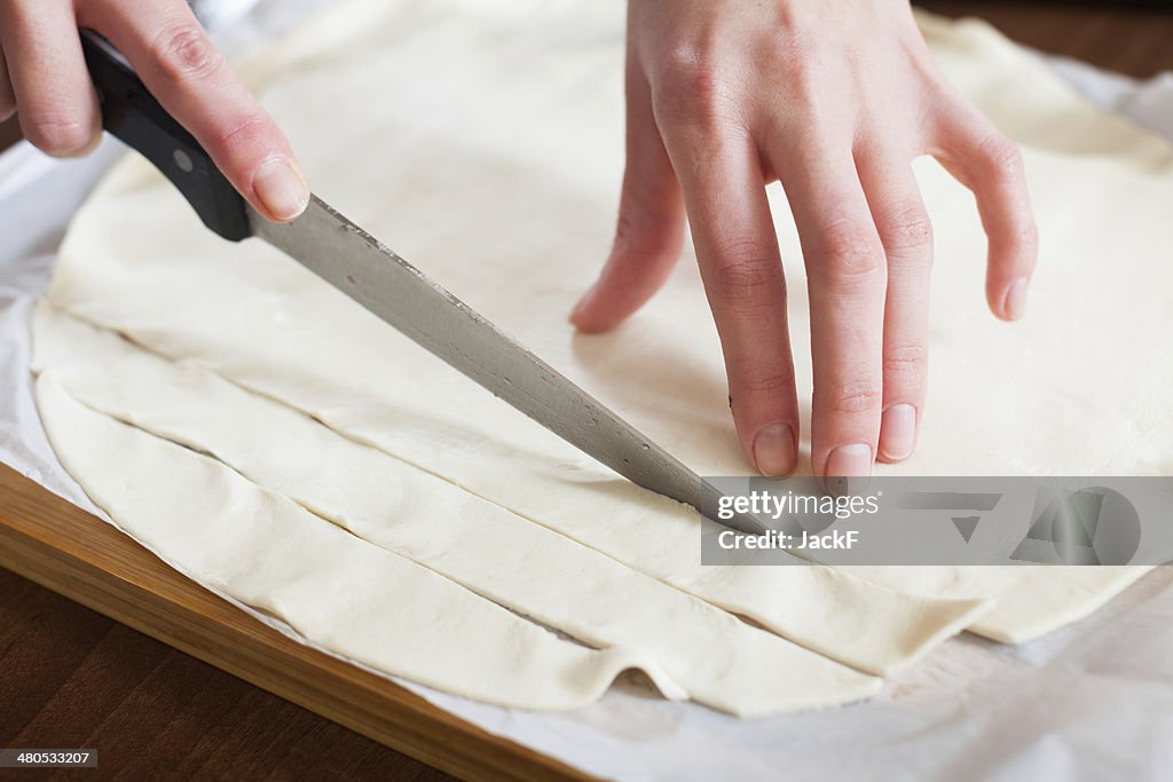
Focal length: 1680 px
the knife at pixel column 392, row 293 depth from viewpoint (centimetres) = 38
